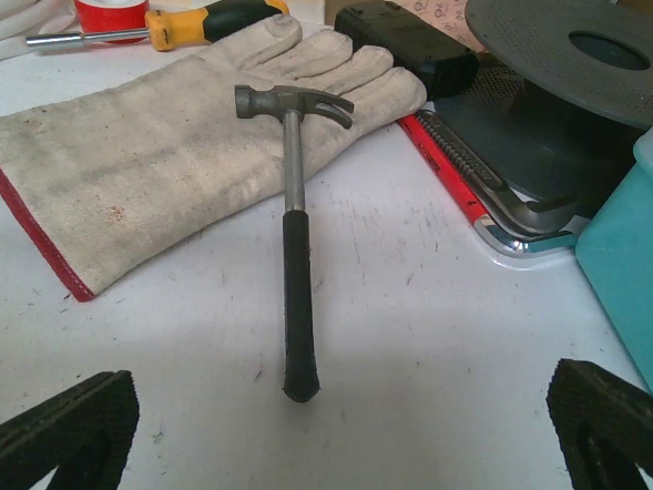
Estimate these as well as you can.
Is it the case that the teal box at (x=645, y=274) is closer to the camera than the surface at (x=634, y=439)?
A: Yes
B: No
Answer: B
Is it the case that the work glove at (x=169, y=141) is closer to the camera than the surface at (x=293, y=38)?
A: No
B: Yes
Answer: B
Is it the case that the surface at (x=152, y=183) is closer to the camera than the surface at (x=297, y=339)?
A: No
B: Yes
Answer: A
